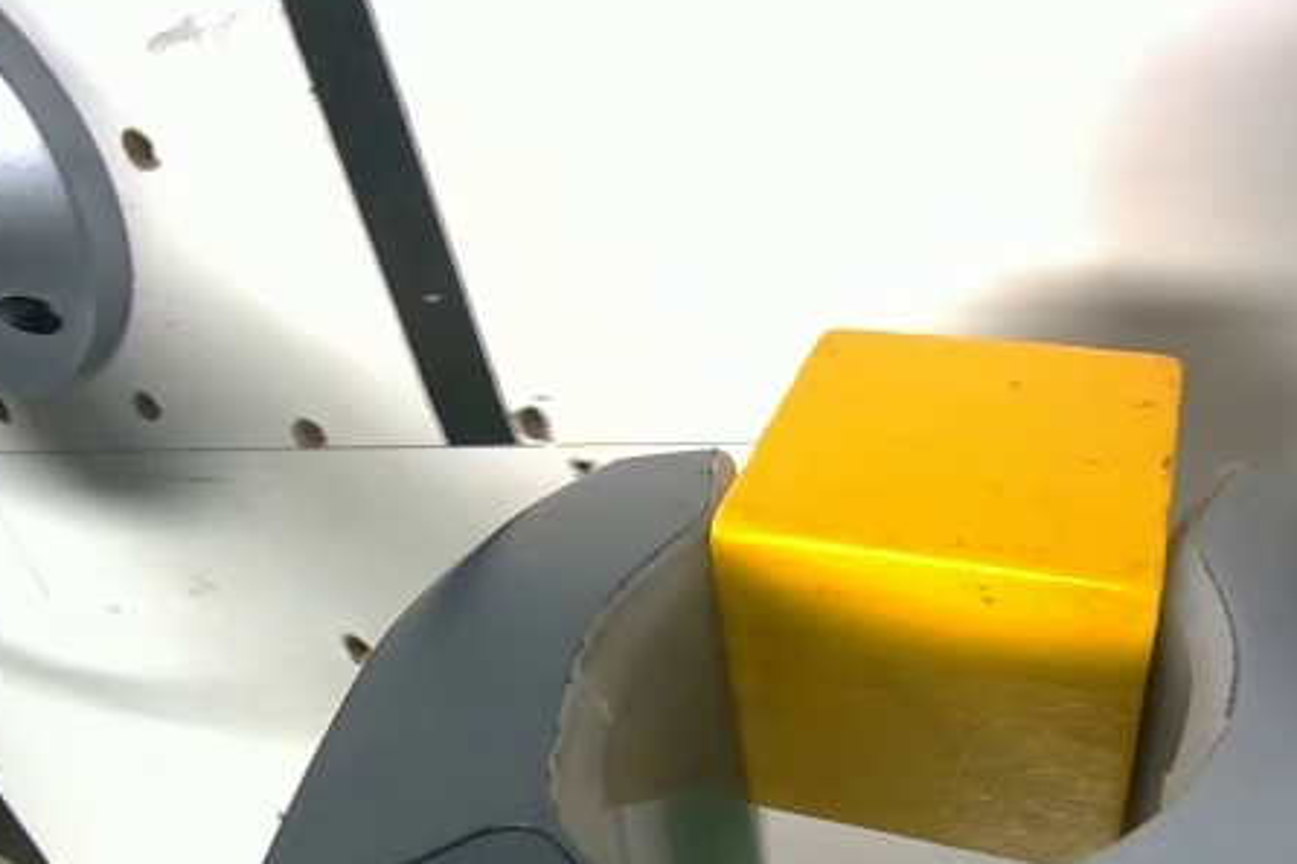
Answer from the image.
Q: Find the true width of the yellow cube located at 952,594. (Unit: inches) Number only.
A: 1.5
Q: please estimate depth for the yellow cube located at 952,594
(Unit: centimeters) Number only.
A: 9.7
